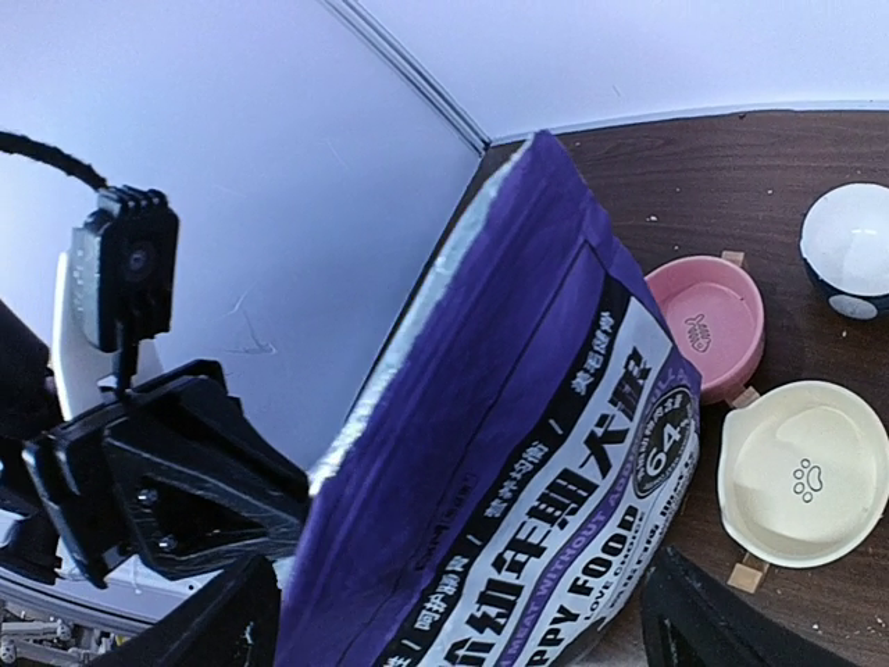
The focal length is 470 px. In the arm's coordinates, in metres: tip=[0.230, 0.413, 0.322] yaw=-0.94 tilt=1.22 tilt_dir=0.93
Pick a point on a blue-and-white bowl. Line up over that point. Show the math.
Blue-and-white bowl: at (848, 234)
Where the gripper would land: (714, 604)
Error right in the image ~ 0.217 m
Error up in the image ~ 0.234 m
Image right, in the arm's axes = (cos(yaw), sin(yaw)) = (cos(-0.94), sin(-0.94)) = (0.590, -0.808)
Image up, in the arm's axes = (-sin(yaw), cos(yaw)) = (0.808, 0.590)
Move = error right * image right + error up * image up = 0.217 * (0.590, -0.808) + 0.234 * (0.808, 0.590) = (0.317, -0.037) m
New position = tip + move = (0.230, 0.413) + (0.317, -0.037) = (0.547, 0.376) m
Length of the move = sqrt(0.317**2 + (-0.037)**2) = 0.319 m
Lined up before the move (within 0.02 m)? 0.319 >= 0.02, so no
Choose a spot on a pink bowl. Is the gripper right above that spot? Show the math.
Pink bowl: at (707, 317)
Where the gripper would land: (714, 604)
Error right in the image ~ 0.063 m
Error up in the image ~ 0.225 m
Image right, in the arm's axes = (cos(yaw), sin(yaw)) = (cos(-0.94), sin(-0.94)) = (0.590, -0.808)
Image up, in the arm's axes = (-sin(yaw), cos(yaw)) = (0.808, 0.590)
Move = error right * image right + error up * image up = 0.063 * (0.590, -0.808) + 0.225 * (0.808, 0.590) = (0.219, 0.082) m
New position = tip + move = (0.230, 0.413) + (0.219, 0.082) = (0.449, 0.495) m
Length of the move = sqrt(0.219**2 + 0.082**2) = 0.234 m
Lined up (within 0.02 m)? 0.234 >= 0.02, so no
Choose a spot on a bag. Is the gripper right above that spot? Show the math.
Bag: at (542, 445)
Where the gripper would land: (714, 604)
Error right in the image ~ -0.005 m
Error up in the image ~ 0.056 m
Image right, in the arm's axes = (cos(yaw), sin(yaw)) = (cos(-0.94), sin(-0.94)) = (0.590, -0.808)
Image up, in the arm's axes = (-sin(yaw), cos(yaw)) = (0.808, 0.590)
Move = error right * image right + error up * image up = -0.005 * (0.590, -0.808) + 0.056 * (0.808, 0.590) = (0.042, 0.037) m
New position = tip + move = (0.230, 0.413) + (0.042, 0.037) = (0.272, 0.450) m
Length of the move = sqrt(0.042**2 + 0.037**2) = 0.056 m
Lined up (within 0.02 m)? 0.056 >= 0.02, so no
